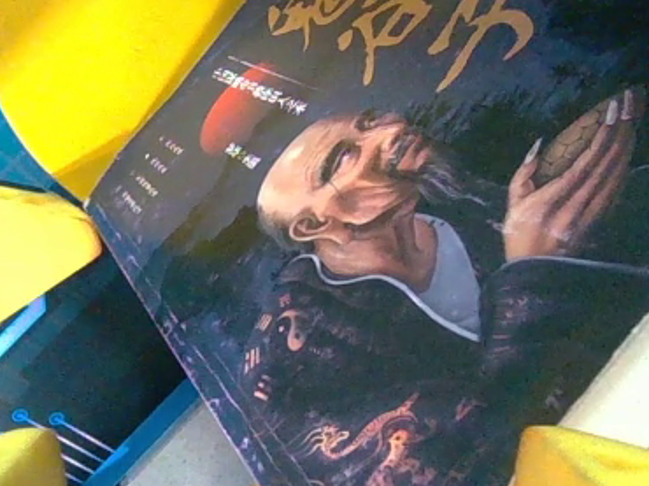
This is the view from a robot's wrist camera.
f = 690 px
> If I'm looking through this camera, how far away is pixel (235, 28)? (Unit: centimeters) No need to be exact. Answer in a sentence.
Pixel (235, 28) appears at a camera distance of 25 cm.
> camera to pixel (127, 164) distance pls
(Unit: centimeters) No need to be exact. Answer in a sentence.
The range from the camera to pixel (127, 164) is 25 cm.
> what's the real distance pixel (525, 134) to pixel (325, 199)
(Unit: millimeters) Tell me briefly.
Straight-line distance, pixel (525, 134) to pixel (325, 199): 50 mm.
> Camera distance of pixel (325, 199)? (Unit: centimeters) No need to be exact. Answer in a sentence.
Along the camera's viewing axis, pixel (325, 199) is 17 cm out.
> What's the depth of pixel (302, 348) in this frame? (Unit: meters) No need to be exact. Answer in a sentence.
Measured from the camera, pixel (302, 348) is 0.14 m away.
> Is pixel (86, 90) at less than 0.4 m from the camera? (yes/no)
Yes.
